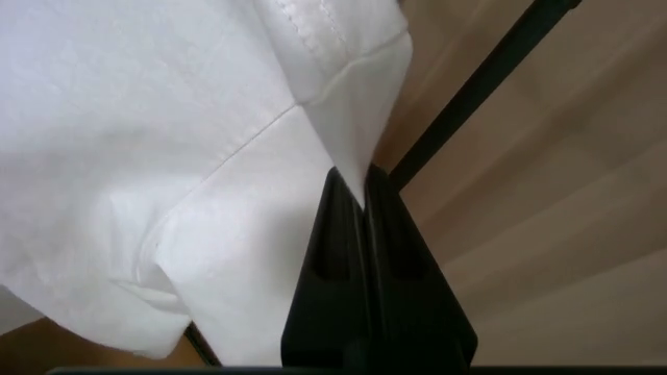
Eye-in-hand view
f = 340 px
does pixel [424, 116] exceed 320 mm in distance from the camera yep
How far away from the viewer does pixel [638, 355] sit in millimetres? about 688 mm
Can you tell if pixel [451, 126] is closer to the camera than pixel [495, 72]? nope
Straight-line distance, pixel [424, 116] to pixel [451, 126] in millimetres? about 485 mm
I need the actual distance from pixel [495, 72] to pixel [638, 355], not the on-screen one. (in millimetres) about 815 mm
